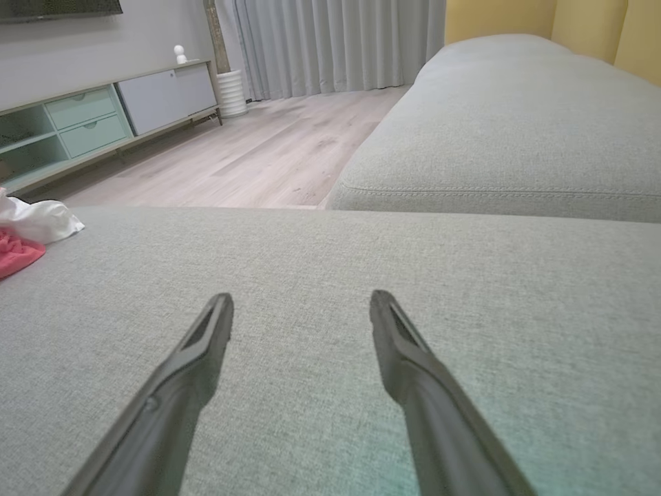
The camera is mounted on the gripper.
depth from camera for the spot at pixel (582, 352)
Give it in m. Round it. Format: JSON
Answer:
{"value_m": 0.15}
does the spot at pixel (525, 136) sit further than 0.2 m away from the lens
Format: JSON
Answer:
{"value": true}
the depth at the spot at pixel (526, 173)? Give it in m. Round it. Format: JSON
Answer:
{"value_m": 0.42}
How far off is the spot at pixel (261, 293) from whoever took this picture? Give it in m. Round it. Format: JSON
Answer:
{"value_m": 0.21}
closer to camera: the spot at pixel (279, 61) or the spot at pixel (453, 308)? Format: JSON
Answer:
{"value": "spot at pixel (453, 308)"}
